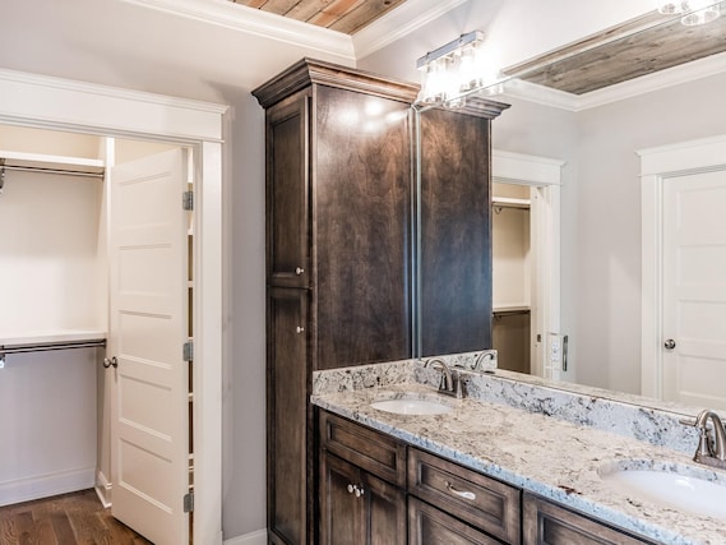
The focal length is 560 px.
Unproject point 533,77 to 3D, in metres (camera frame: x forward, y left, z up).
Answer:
(2.11, -0.65, 0.74)

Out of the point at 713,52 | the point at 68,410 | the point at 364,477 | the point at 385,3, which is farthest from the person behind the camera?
the point at 68,410

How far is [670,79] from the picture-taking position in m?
1.67

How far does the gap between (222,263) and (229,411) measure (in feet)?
2.32

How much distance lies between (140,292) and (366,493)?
1672 mm

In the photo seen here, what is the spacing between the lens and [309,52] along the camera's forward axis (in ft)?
9.48

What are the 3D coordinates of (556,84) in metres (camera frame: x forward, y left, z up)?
(2.04, -0.72, 0.69)

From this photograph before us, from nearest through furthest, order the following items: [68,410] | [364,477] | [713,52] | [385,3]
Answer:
[713,52]
[364,477]
[385,3]
[68,410]

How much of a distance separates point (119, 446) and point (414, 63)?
8.56 ft

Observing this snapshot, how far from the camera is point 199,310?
2.61 meters

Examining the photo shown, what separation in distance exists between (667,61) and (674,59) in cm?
2

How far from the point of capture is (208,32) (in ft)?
8.53

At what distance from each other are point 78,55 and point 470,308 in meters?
1.97

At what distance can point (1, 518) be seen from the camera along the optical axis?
328 cm

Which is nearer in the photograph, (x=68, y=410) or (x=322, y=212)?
(x=322, y=212)

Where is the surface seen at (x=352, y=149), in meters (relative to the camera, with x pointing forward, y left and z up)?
(2.46, 0.04, 0.54)

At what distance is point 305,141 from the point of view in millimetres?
2393

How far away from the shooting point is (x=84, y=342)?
342 cm

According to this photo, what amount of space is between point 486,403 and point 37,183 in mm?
3095

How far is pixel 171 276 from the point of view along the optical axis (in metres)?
2.75

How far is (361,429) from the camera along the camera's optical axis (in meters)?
2.07

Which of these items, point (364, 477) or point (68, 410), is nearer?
point (364, 477)
